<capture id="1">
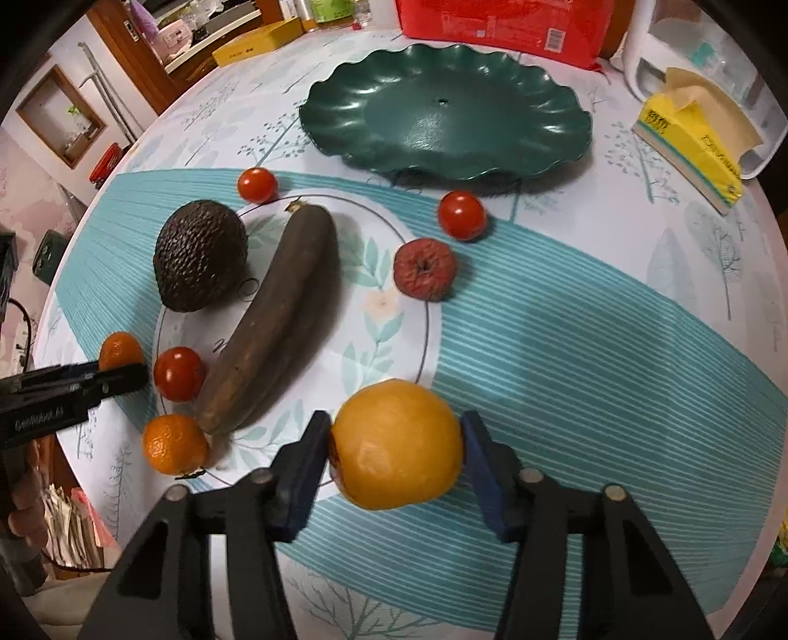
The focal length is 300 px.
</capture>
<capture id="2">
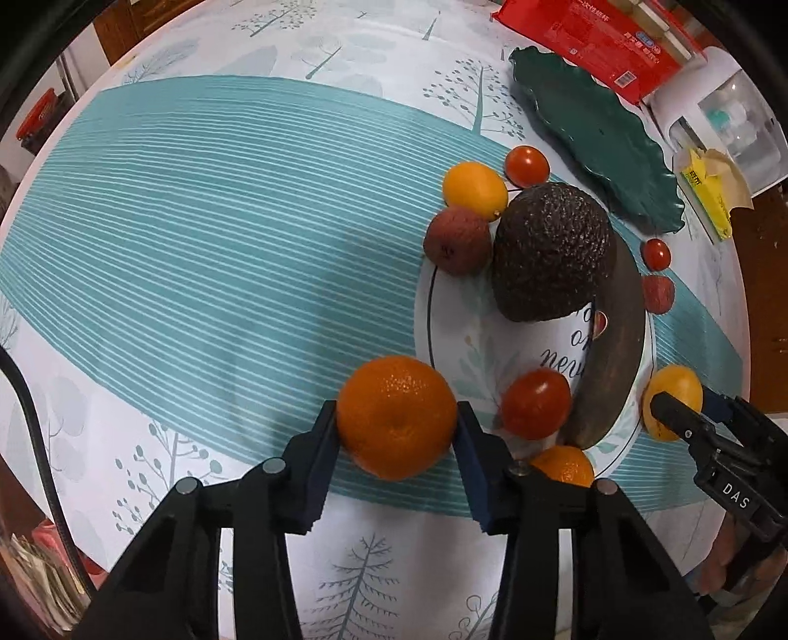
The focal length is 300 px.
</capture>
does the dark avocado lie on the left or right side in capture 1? left
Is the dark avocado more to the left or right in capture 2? right
